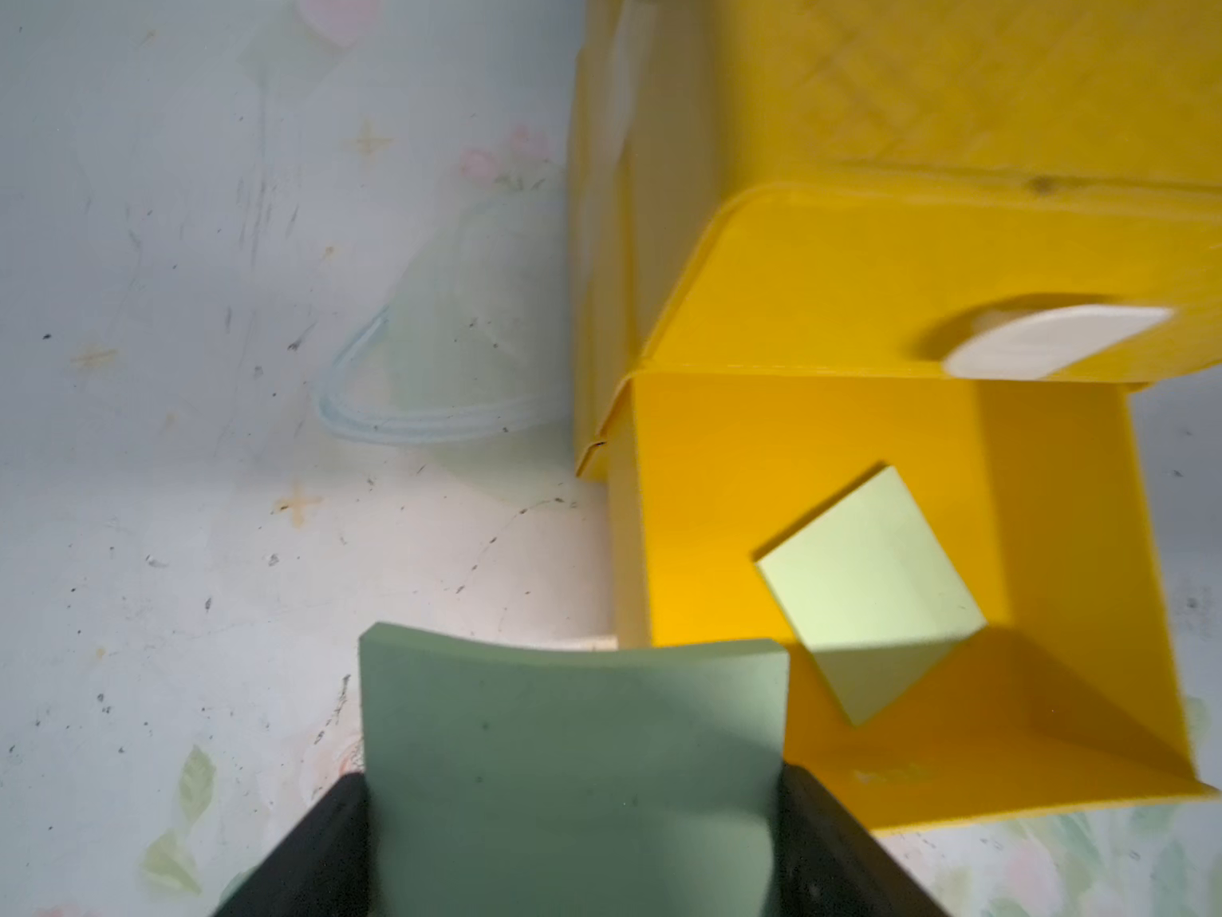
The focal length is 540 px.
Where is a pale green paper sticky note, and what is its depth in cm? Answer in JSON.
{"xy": [871, 592], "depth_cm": 22.9}
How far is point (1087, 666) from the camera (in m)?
0.216
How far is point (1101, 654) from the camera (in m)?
0.211
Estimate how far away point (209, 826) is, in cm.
25.5
